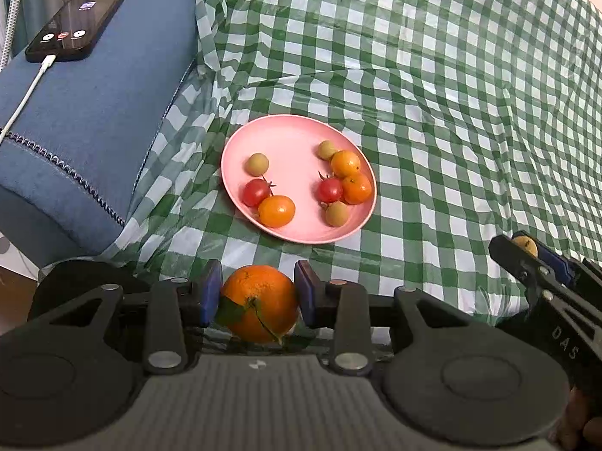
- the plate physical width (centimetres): 19.7
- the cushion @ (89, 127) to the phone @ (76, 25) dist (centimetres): 13.7
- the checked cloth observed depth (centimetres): 58.9
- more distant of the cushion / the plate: plate
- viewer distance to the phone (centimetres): 26.6
